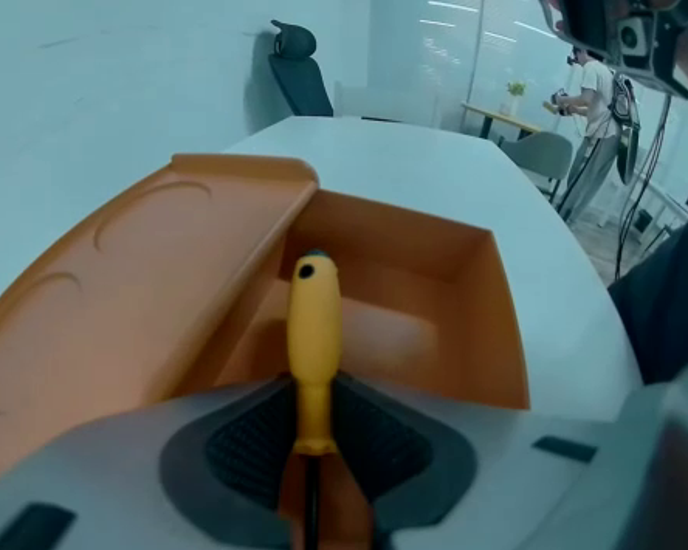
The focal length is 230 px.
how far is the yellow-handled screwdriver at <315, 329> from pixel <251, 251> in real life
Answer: They're about 4.7 centimeters apart.
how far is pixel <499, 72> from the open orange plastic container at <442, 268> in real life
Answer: They're about 285.6 centimeters apart.
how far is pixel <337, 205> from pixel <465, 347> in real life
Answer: They're about 12.4 centimeters apart.
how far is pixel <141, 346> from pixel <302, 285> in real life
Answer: They're about 7.2 centimeters apart.
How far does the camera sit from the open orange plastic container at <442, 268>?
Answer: Roughly 17.1 centimeters.
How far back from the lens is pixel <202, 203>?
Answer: About 12.6 centimeters from the camera.
